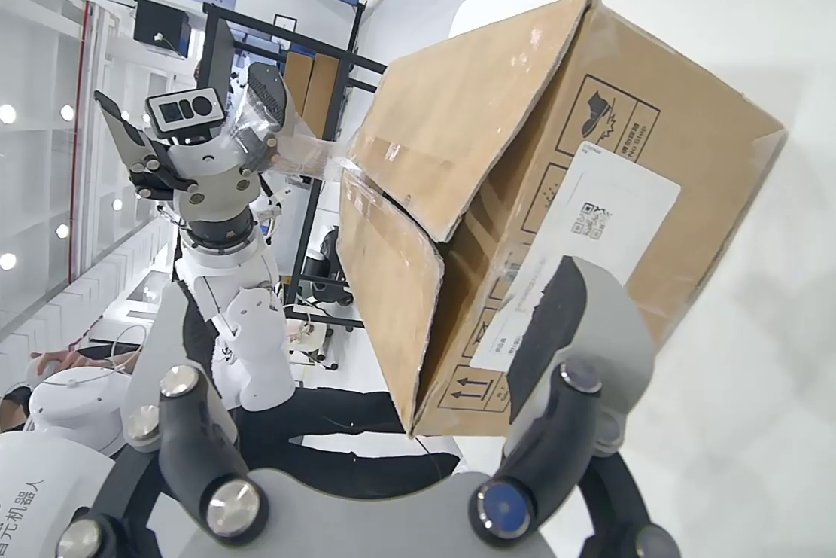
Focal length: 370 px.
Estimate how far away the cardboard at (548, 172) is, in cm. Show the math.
Real span ≈ 23.9 cm
Endpoints: (394, 399), (644, 32)
Span in pixels = √((644 − 394)² + (399 − 32)²) = 444 px
Depth = focal length × real span / span in pixels = 370 × 23.9 / 444 = 19.9 cm
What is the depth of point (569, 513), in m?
0.298
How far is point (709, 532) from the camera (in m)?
0.202
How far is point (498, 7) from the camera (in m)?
0.545
